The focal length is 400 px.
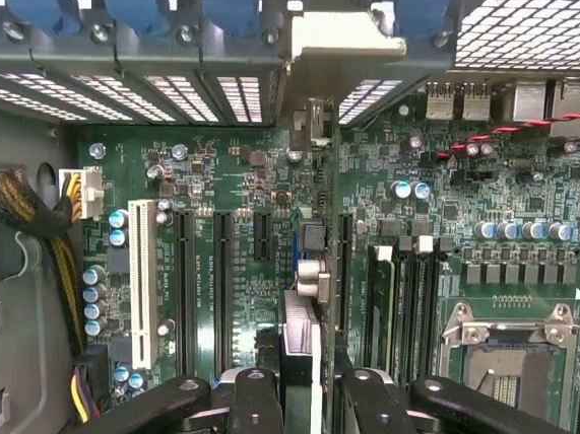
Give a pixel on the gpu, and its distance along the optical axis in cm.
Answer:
(303, 359), 11.6 cm

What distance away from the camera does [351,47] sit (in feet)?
0.292

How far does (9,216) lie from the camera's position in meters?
0.135

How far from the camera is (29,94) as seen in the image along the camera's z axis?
0.431 ft

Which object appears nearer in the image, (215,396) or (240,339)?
(215,396)

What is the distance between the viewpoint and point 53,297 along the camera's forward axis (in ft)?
0.622

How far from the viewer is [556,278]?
21.1 cm

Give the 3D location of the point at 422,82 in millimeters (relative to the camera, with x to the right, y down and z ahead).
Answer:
(38, -38, 116)

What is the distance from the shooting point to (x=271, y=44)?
0.316ft

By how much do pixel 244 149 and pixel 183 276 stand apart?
0.072m

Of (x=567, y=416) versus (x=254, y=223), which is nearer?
(x=254, y=223)

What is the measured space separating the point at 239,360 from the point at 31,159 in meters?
0.140

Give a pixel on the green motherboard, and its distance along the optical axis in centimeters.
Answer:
(249, 184), 20.6 centimeters

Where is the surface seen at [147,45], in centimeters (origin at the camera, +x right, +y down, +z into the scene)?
(-3.4, -4.1, 9.5)

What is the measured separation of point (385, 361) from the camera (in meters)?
0.213

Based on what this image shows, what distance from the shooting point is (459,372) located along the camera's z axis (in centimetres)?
22.0

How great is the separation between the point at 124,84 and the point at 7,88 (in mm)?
40

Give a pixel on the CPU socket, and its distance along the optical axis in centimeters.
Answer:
(506, 355), 21.8 centimeters

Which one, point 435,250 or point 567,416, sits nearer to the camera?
point 435,250

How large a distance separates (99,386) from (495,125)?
0.236 m
